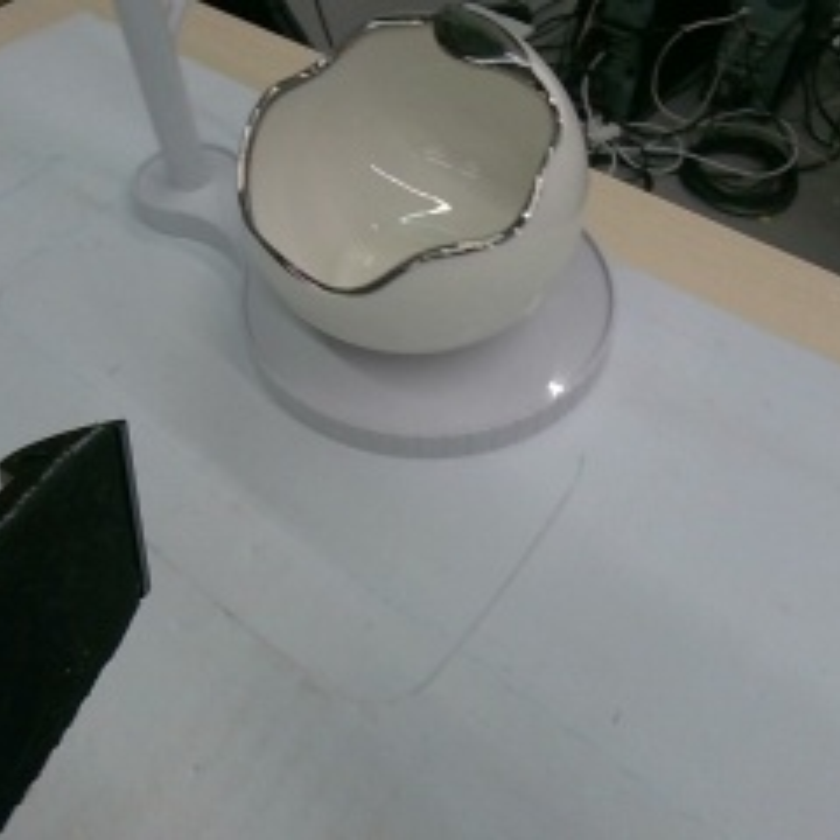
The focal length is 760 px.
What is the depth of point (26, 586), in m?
0.068
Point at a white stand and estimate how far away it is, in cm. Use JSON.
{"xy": [187, 180], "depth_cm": 38.2}
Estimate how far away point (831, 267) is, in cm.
133.0
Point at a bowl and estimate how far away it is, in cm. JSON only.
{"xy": [411, 148], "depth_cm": 33.4}
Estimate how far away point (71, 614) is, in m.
0.075
